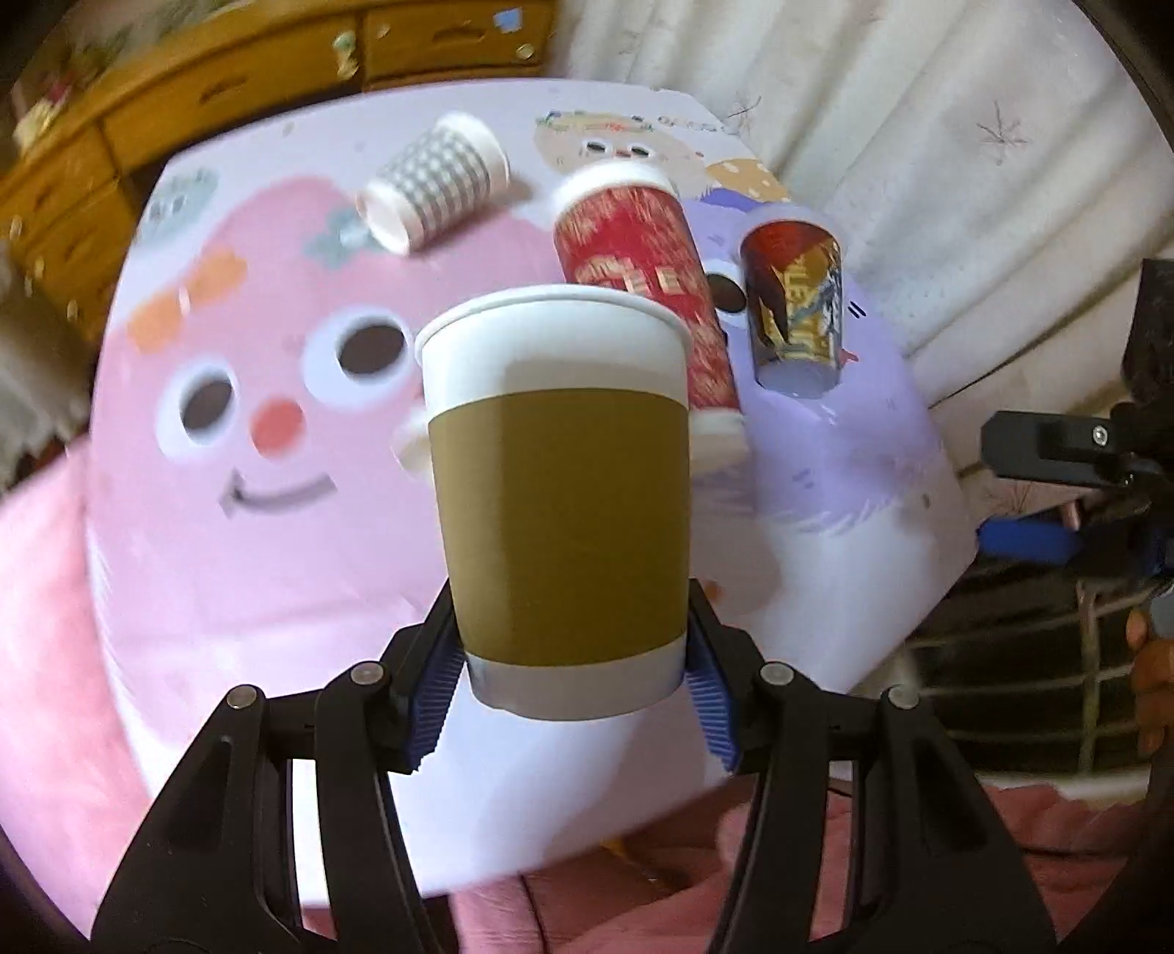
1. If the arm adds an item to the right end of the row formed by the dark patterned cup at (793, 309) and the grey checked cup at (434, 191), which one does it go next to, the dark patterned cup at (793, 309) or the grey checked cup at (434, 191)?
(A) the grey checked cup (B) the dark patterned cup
B
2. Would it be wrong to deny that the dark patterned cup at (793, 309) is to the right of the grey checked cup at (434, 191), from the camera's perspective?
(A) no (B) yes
B
